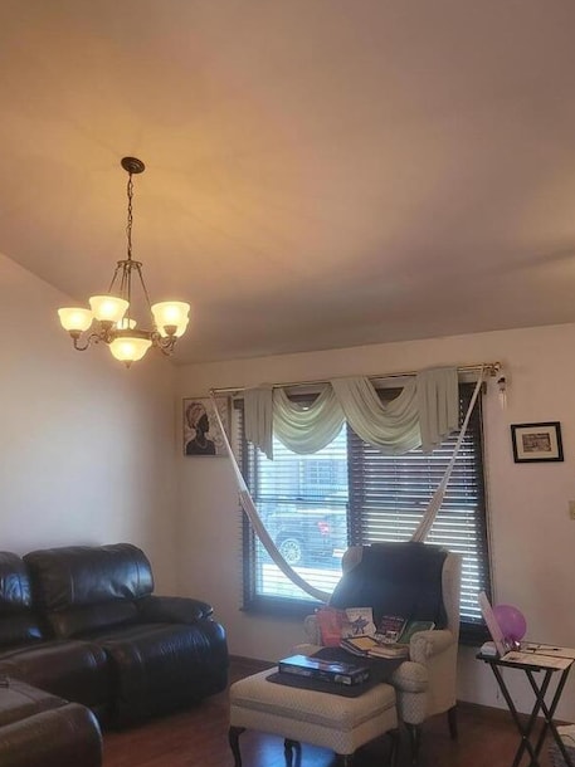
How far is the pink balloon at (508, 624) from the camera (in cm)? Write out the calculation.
Edge pixels: (498, 604), (516, 644)
Actual span ≈ 21.7 cm
Apparent span = √((516 - 498)² + (644 - 604)²) = 44 px
Focal length ≈ 750 px
Distance = focal length × actual span / apparent span = 750 × 21.7 / 44 = 369.9 cm
